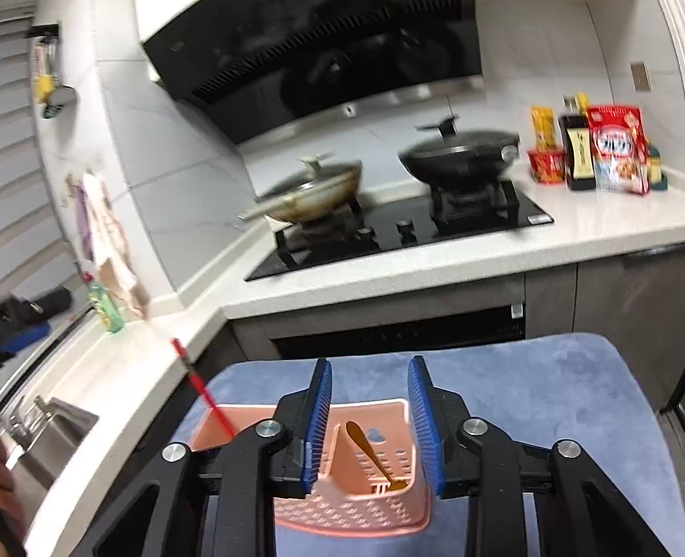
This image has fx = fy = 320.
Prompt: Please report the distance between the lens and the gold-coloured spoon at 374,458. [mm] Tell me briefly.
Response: In this image, the depth of the gold-coloured spoon at 374,458 is roughly 252 millimeters.

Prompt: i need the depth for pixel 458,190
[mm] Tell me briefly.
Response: The range from the camera to pixel 458,190 is 738 millimeters.

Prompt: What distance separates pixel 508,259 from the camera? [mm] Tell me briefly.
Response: The camera sees pixel 508,259 at a depth of 522 millimeters.

